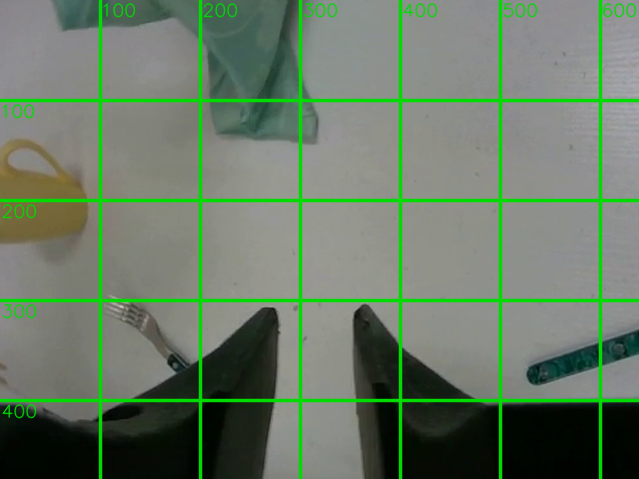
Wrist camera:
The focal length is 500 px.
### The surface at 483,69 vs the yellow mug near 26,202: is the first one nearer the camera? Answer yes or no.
yes

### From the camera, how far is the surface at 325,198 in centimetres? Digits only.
39.9

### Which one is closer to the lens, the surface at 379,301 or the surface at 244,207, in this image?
surface at 379,301

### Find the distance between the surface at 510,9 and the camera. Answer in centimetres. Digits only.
32.0

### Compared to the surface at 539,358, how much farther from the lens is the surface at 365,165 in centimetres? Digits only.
6.6

